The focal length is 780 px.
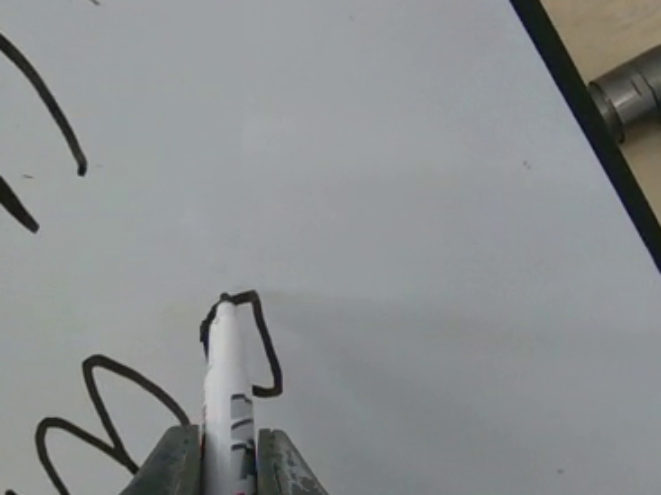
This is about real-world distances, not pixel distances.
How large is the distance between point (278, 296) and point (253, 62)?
59 mm

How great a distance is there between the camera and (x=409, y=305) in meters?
0.211

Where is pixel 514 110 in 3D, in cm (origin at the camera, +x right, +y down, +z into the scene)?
(4.3, -3.2, 19.7)

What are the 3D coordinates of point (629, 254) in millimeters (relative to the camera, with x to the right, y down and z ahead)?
(79, 2, 219)

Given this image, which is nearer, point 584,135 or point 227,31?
point 227,31

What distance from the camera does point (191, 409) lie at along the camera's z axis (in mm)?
209

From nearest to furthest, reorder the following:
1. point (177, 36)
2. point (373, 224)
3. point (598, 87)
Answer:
1. point (177, 36)
2. point (373, 224)
3. point (598, 87)

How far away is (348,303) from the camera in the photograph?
0.207 m

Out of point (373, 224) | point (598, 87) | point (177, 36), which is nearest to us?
point (177, 36)

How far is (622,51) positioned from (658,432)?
172 mm

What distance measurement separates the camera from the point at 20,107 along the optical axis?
173 mm

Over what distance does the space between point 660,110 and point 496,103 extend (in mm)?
150

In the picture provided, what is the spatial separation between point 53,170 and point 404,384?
11.0 cm

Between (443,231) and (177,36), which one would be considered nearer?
(177,36)

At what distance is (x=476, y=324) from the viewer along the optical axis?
0.713ft

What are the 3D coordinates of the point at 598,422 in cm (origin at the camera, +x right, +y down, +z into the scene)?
(7.9, 5.2, 23.9)

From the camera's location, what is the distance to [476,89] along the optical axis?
19.3 centimetres

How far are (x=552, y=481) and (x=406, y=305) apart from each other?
0.082 metres

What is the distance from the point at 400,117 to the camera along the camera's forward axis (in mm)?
192

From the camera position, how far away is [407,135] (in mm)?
194

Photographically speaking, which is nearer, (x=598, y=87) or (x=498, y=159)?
(x=498, y=159)

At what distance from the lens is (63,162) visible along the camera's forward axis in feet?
0.588

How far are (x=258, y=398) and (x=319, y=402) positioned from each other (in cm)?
1.7
